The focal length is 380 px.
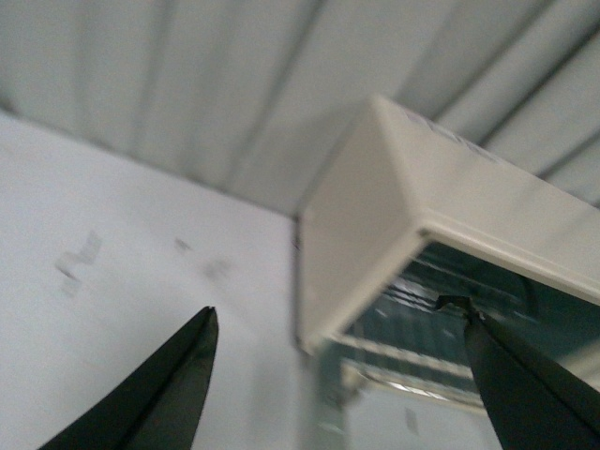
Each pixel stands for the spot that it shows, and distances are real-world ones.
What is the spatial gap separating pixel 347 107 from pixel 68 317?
0.317 m

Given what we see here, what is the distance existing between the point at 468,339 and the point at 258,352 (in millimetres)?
274

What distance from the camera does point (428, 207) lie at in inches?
9.60

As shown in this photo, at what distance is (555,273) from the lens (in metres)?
0.275

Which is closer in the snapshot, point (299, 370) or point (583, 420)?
point (583, 420)

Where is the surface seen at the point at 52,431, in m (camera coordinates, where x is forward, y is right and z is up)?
(0.241, -0.161, -0.131)

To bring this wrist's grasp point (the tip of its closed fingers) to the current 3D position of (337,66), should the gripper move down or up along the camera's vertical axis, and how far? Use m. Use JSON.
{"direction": "up", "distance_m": 0.178}

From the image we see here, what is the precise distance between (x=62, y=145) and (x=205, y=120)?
164mm

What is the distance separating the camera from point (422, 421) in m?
0.372

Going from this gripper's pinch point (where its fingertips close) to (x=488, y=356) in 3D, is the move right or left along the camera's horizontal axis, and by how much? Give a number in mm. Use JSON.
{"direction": "right", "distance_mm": 36}

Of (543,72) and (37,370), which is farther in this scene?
(543,72)

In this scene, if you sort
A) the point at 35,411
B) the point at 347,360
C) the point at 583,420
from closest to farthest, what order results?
the point at 583,420, the point at 35,411, the point at 347,360

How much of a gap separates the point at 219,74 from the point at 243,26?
0.052m

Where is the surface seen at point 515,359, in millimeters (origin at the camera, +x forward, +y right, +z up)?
(79, 46, -27)

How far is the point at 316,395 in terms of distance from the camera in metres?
0.295

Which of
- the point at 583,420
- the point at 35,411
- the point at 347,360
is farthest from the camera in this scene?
the point at 347,360

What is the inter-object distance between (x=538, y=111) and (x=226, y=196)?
0.360 m

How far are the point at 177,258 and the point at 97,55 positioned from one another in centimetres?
21.3

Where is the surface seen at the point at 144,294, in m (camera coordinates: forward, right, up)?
(0.339, -0.141, -0.059)

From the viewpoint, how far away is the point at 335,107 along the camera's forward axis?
38.4cm

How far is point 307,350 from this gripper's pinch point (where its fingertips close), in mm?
252

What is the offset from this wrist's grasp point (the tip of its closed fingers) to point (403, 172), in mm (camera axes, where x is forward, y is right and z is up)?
(171, 67, 64)

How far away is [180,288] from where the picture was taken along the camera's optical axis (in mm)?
361

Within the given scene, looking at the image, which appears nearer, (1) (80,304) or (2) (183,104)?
(1) (80,304)

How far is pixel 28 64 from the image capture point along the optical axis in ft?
1.215

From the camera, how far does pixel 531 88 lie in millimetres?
369

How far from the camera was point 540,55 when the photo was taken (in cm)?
34.4
